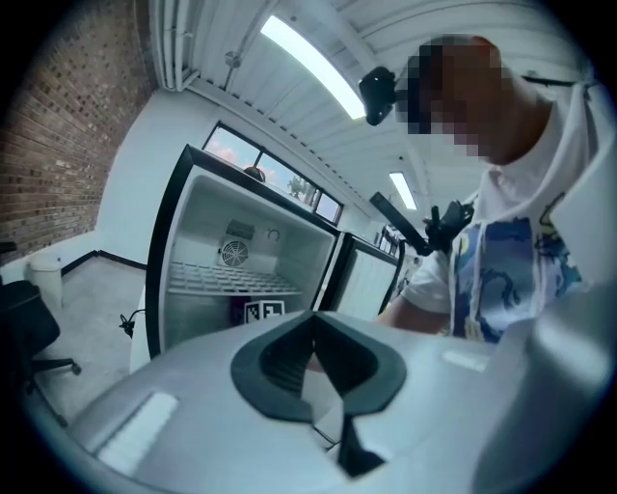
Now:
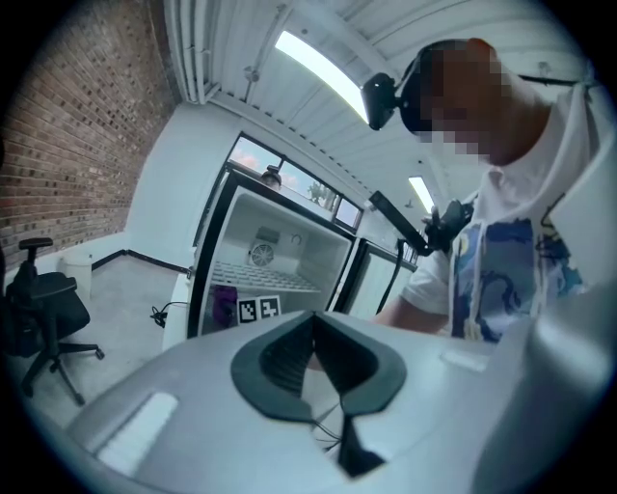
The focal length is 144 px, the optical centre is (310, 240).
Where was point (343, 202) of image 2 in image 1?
[323, 197]
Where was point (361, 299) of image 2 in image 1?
[347, 299]
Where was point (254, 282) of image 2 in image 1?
[222, 286]
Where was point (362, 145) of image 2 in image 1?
[344, 139]
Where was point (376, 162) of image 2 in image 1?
[357, 157]
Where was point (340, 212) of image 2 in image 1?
[320, 207]
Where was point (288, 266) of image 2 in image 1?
[265, 265]
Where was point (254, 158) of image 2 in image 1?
[233, 150]
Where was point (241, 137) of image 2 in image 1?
[218, 127]
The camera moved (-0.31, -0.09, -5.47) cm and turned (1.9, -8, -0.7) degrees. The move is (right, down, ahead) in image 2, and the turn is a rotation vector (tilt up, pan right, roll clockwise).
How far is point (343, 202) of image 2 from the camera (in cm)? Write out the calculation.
Same point in image 1: (323, 197)
Lens distortion: small
Corrected for the turn = (323, 197) rotated by (-1.9, 8, 0.7) degrees = (344, 202)
Shift in x = 344 − 343 = 1 px, too small to triangulate
Estimated depth ≈ 352.0 cm
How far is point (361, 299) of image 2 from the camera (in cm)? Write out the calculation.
Same point in image 1: (347, 299)
Lens distortion: small
Corrected for the turn = (347, 299) rotated by (-1.9, 8, 0.7) degrees = (369, 308)
Shift in y = 308 − 299 = 9 px, too small to triangulate
Estimated depth ≈ 43.0 cm
